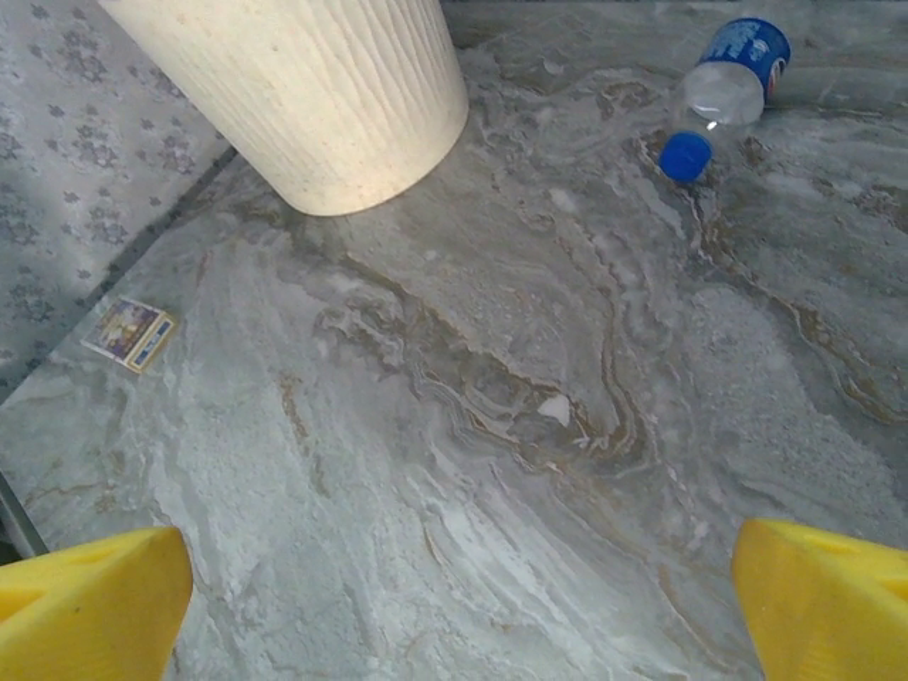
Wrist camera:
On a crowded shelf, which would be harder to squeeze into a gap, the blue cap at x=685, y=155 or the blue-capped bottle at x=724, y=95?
the blue-capped bottle

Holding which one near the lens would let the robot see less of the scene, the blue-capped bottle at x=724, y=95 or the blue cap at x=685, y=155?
the blue-capped bottle

